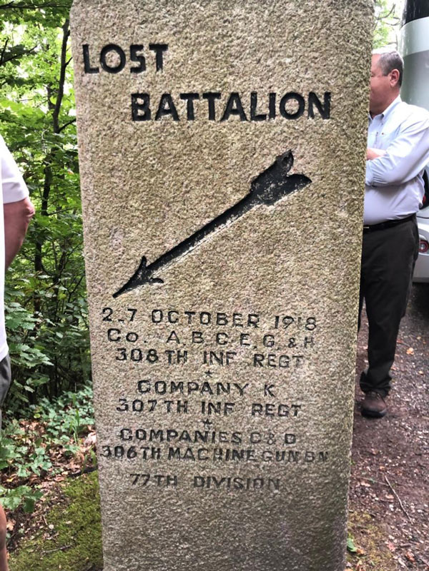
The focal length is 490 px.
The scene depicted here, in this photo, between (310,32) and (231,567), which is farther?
(231,567)

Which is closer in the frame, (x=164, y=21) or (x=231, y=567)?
(x=164, y=21)

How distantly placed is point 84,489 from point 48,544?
1.29 ft

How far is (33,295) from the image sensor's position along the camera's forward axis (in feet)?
13.9

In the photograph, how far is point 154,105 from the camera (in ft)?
5.47

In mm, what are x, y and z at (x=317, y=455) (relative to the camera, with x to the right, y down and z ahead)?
(415, 686, 1994)

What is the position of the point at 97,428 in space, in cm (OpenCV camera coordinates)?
(-48, 59, 204)

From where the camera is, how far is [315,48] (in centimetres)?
160

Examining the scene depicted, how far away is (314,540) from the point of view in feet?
6.78

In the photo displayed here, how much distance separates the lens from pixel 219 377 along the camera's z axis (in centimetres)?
193

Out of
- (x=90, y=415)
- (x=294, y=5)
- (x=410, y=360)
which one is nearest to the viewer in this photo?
(x=294, y=5)

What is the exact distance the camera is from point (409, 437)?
11.0 feet

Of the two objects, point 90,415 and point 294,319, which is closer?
point 294,319

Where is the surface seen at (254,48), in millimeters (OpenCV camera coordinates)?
(131, -770, 1598)

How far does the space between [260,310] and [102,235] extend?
2.11ft

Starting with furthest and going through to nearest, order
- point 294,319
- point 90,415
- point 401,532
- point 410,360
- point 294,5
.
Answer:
1. point 410,360
2. point 90,415
3. point 401,532
4. point 294,319
5. point 294,5

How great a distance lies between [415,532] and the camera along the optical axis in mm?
2512

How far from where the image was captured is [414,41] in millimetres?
5270

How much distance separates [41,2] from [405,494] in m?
4.43

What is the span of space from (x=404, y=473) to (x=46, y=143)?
11.3 feet

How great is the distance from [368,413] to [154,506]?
77.6 inches

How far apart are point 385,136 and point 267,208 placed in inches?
66.7

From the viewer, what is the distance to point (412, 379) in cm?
426
